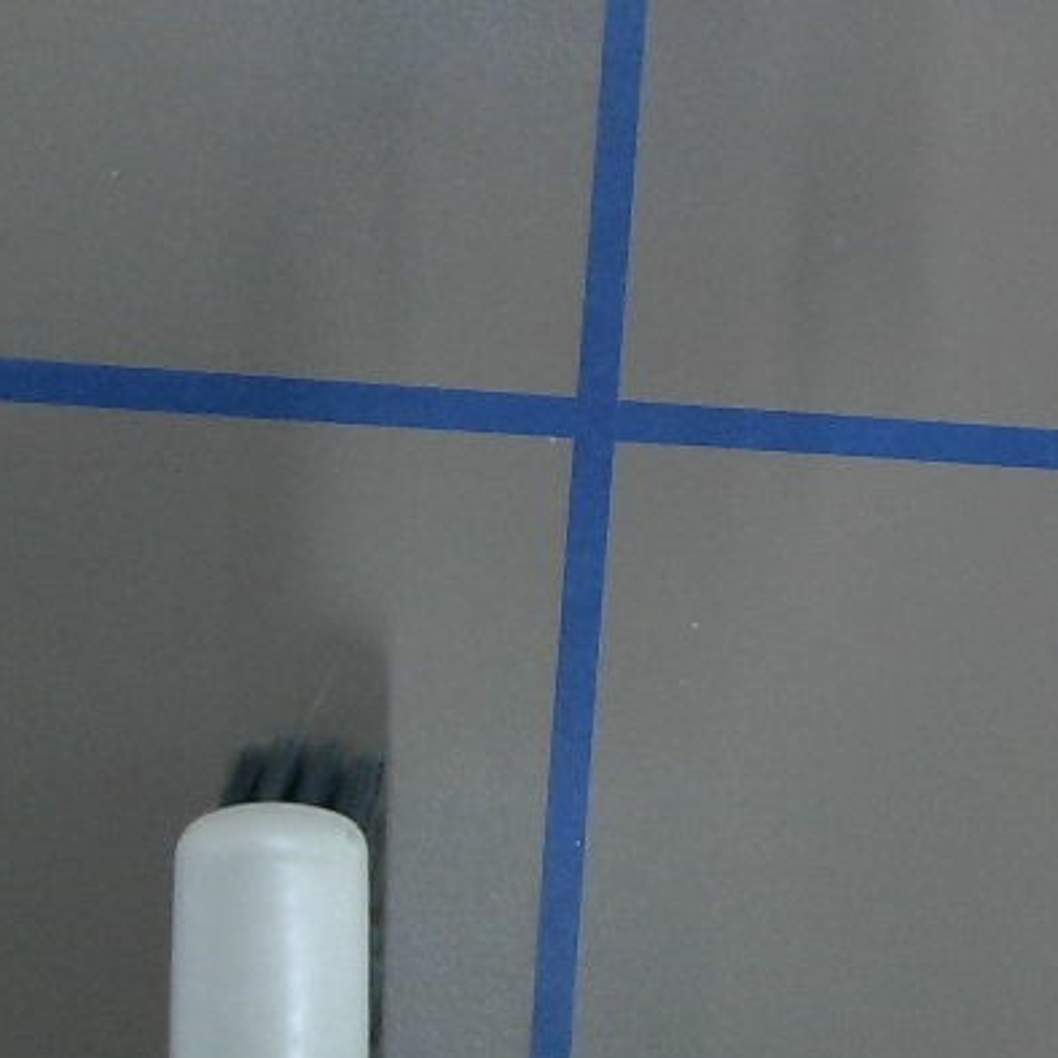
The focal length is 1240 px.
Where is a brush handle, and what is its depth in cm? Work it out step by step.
Pixel: (269, 879)
Opposite edges: (173, 949), (366, 949)
Span in pixels = 366 - 173 = 193 px
True span ~ 3.7 cm
Distance = focal length * true span / span in pixels = 1240 * 3.7 / 193 = 23.8 cm
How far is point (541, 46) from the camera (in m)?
0.295
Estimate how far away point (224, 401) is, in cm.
29.1
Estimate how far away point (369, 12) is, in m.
0.291
